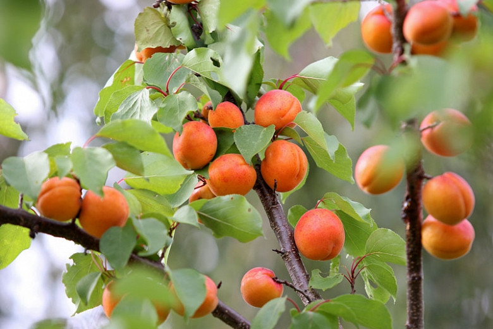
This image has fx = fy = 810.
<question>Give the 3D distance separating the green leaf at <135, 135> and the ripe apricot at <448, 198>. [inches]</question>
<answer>Best guess: 10.6 inches.</answer>
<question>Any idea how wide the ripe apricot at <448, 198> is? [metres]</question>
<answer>Just about 0.043 metres.</answer>
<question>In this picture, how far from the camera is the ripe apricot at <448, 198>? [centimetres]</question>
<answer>It's about 64.6 centimetres away.</answer>
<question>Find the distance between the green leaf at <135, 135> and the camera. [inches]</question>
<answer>Somewhere near 27.8 inches.</answer>
